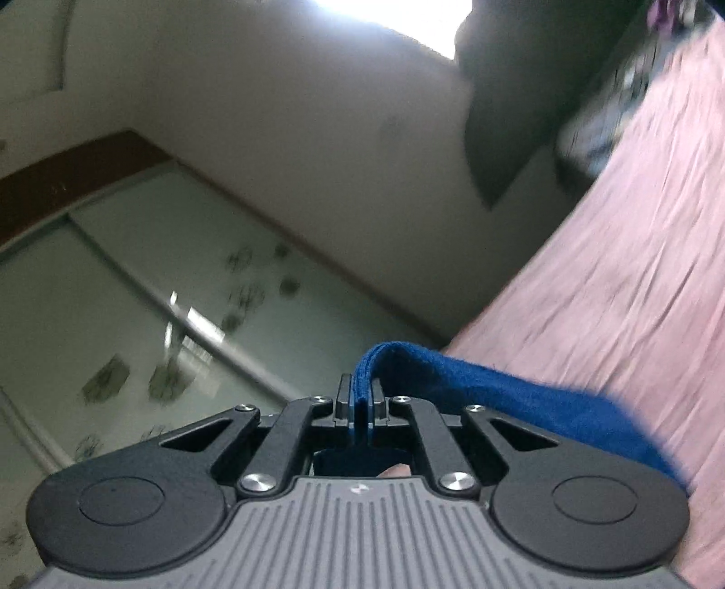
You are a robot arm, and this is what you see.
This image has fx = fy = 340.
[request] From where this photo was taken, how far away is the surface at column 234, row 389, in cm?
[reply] 114.9 cm, roughly.
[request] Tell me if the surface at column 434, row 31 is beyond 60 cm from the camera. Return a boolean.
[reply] true
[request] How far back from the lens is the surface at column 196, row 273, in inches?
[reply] Depth: 54.6 in.
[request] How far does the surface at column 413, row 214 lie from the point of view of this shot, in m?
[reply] I'd estimate 1.540 m.
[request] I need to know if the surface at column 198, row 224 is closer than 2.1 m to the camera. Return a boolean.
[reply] true
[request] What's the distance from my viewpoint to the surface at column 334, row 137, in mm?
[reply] Roughly 1477 mm.
